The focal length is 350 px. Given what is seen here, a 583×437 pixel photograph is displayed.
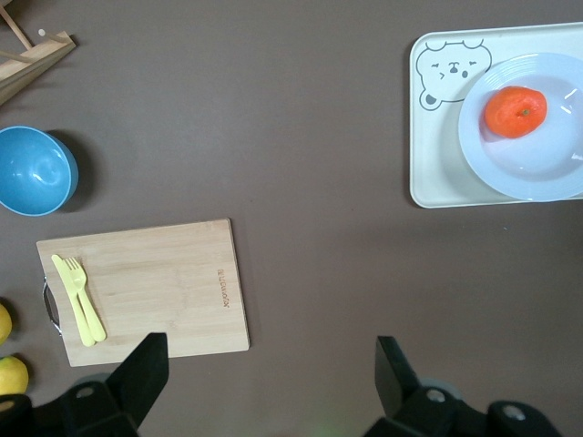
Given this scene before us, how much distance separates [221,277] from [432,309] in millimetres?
370

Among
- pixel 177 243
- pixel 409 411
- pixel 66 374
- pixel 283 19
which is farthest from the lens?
pixel 66 374

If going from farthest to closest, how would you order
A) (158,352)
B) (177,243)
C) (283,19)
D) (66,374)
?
(66,374) → (177,243) → (283,19) → (158,352)

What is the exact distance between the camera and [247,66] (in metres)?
0.541

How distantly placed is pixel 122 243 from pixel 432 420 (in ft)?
1.934

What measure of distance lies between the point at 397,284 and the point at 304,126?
310mm

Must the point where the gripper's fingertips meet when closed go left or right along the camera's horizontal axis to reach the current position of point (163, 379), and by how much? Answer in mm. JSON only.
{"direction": "left", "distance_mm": 45}

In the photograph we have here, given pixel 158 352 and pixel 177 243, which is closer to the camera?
pixel 158 352

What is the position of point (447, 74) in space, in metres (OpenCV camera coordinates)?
(0.236, -0.228, 0.540)

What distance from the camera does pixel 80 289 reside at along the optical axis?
594mm

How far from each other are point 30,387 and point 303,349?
519mm

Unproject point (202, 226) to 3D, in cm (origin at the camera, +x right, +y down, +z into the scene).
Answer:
(-15.0, 0.6, 57.8)

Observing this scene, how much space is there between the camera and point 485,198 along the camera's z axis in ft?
1.887

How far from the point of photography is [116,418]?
0.087 metres

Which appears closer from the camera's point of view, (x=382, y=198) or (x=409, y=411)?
(x=409, y=411)

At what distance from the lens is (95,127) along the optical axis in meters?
0.562

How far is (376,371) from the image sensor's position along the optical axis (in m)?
0.148

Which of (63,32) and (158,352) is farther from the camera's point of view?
(63,32)

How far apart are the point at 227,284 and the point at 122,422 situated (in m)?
0.521

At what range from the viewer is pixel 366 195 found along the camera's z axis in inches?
22.83

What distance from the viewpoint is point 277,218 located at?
23.17 inches

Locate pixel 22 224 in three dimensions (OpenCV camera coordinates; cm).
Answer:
(-46.2, 0.3, 59.4)

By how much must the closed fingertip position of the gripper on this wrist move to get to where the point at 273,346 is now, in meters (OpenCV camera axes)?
(-0.027, 0.161, 0.471)

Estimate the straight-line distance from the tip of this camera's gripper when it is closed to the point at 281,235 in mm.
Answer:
432

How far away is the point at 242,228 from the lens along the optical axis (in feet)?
1.944

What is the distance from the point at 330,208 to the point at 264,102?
198mm

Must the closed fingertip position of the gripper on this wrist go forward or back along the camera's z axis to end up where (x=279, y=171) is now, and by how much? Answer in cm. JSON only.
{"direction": "forward", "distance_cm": 40.9}
